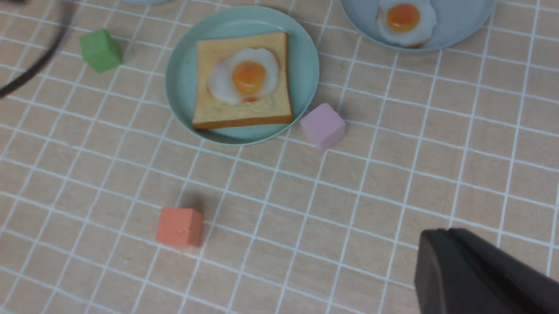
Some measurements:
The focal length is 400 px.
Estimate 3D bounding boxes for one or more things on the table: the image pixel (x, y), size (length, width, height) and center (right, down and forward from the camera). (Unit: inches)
1. orange cube: [181, 227]; [1.5, 1.5, 1.4]; [-4.0, 3.0, 16.7] in
2. purple cube: [322, 126]; [1.5, 1.5, 1.4]; [1.9, -1.2, 17.2] in
3. green cube: [101, 52]; [1.5, 1.4, 1.4]; [-8.8, -5.2, 20.2] in
4. light green plate: [181, 82]; [7.2, 7.0, 0.6]; [-1.8, -4.0, 19.1] in

